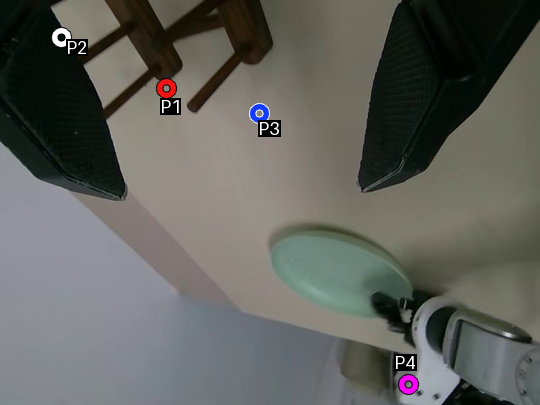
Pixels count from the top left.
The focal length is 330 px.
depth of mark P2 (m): 0.072
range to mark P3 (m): 0.309
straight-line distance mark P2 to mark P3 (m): 0.244
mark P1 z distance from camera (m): 0.328
